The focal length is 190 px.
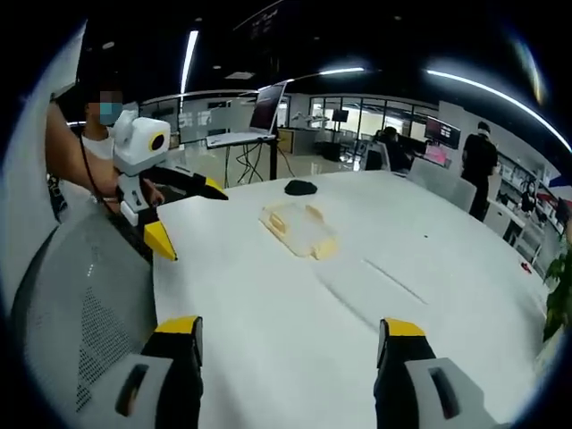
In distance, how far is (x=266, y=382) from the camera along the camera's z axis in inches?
5.83

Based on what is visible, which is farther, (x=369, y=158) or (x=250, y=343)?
(x=369, y=158)

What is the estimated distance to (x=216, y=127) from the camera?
4514mm

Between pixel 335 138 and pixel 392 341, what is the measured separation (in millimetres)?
5412

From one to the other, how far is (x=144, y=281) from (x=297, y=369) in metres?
0.273

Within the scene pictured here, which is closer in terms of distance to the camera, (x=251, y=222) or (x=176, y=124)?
(x=251, y=222)

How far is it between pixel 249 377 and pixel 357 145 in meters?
5.220

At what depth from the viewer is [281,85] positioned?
1.970 feet

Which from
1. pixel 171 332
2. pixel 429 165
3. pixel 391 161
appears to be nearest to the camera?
pixel 171 332

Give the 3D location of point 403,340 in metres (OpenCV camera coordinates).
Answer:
(0.058, 0.056, 0.068)

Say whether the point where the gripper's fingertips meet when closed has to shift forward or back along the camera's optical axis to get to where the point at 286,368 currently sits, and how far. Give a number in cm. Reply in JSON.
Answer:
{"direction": "forward", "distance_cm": 3.6}

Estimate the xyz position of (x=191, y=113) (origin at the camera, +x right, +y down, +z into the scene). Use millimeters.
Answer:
(-2697, -3245, 4074)

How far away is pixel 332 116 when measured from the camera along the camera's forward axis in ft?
13.238

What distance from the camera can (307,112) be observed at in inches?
202.14

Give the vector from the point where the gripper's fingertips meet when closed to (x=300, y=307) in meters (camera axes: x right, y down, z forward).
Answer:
(0.006, 0.052, 0.109)

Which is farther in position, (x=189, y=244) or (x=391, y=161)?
(x=391, y=161)

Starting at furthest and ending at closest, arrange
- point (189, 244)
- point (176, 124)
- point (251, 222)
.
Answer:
point (176, 124) → point (251, 222) → point (189, 244)

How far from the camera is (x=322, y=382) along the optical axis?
5.87 inches

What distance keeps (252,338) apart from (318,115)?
19.334 ft

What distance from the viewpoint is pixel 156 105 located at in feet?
11.507

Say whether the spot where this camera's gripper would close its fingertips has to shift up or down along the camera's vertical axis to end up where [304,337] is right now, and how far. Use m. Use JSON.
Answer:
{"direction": "down", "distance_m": 0.076}

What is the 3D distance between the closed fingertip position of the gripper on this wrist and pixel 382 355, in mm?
69

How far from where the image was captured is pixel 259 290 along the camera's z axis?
257 millimetres

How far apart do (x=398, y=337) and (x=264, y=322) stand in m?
0.178

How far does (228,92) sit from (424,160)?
5445 mm

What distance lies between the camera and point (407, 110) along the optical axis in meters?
3.414

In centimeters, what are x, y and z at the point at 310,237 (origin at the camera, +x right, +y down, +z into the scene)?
(4.6, 1.8, 37.5)
